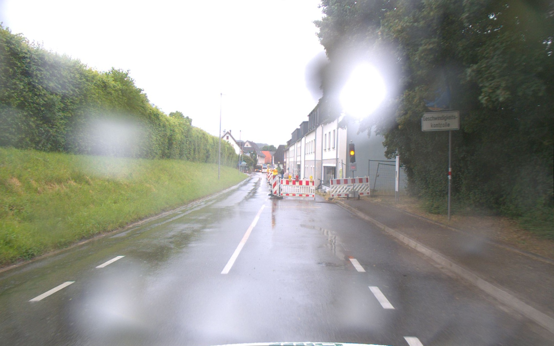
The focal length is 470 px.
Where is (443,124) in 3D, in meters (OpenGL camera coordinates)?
(4.55, 1.24, -13.08)

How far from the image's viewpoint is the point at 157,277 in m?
6.89

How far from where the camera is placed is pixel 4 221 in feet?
28.3

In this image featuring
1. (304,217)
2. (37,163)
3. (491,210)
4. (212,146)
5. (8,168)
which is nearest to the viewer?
(8,168)

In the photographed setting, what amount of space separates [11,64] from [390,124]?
43.3 feet

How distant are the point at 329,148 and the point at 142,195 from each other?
22.4 metres

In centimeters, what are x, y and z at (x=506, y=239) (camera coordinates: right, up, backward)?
(453, -134, -939)

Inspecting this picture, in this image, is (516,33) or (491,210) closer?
(516,33)

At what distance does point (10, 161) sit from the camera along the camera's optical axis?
11.5 meters

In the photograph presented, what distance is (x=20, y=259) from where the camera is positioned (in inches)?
307

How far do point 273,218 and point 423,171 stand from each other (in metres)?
11.5

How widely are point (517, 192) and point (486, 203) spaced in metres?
1.81

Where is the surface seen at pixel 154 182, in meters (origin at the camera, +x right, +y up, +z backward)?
(-5.93, -0.53, -21.79)

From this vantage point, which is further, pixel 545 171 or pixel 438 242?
pixel 545 171

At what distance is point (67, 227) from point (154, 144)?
2159 centimetres

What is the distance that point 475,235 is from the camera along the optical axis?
10.2 m

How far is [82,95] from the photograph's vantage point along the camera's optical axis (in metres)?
19.6

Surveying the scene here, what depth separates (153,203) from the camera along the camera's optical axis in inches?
673

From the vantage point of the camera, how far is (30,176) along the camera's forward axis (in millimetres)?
11426

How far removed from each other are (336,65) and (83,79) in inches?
427

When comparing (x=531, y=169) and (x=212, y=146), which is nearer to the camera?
(x=531, y=169)

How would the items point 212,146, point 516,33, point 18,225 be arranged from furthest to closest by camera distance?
point 212,146, point 18,225, point 516,33

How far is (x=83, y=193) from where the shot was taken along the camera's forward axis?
1315cm
